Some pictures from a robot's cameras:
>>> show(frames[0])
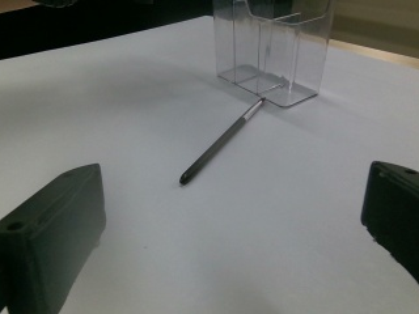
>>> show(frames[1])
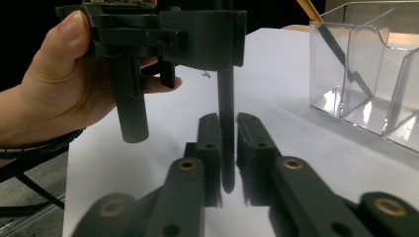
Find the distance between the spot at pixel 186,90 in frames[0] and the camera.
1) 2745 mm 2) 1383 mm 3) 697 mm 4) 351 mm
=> 4
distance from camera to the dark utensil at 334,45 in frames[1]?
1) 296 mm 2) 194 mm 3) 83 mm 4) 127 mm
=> 2
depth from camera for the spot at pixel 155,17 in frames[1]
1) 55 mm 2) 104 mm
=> 2
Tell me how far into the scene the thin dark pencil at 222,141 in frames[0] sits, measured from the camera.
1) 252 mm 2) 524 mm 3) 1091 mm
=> 1
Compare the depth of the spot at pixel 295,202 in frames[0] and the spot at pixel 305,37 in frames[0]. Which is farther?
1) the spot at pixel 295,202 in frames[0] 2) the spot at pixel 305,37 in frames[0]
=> 2
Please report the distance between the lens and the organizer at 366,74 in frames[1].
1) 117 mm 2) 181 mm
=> 2
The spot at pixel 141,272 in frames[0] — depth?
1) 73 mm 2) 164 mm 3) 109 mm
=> 2
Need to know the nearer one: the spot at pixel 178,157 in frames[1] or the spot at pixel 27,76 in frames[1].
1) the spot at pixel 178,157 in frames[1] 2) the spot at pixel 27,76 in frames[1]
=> 2
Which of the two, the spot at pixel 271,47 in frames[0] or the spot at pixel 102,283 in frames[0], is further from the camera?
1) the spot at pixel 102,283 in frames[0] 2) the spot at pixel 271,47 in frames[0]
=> 2
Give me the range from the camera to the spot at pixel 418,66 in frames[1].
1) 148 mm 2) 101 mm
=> 1
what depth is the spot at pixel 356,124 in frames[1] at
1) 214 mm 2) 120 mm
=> 1
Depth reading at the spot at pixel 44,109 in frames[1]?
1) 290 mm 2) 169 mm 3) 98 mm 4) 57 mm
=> 2
